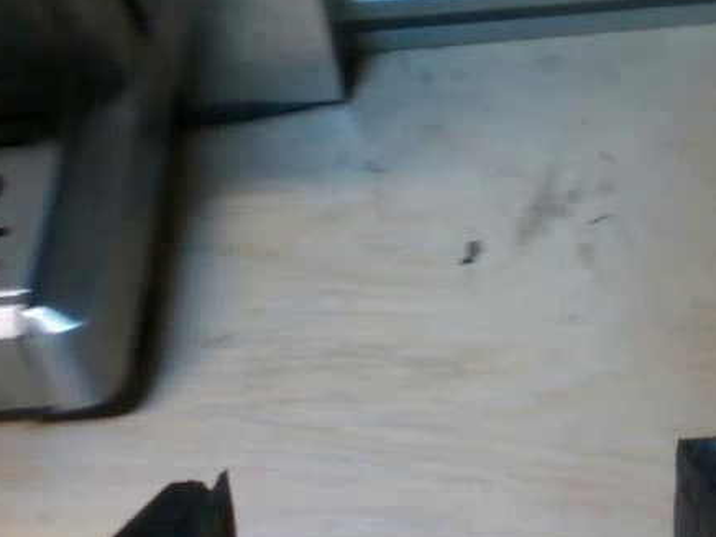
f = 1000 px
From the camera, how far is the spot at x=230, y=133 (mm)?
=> Its depth is about 479 millimeters.
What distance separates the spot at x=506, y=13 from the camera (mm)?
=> It's 481 millimeters away.
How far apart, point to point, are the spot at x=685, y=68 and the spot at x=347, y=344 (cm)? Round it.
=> Around 21 centimeters.
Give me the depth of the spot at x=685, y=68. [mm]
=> About 457 millimeters from the camera.
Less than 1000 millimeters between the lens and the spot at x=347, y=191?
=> yes
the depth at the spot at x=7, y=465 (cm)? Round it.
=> The camera is 39 centimeters from the spot at x=7, y=465.
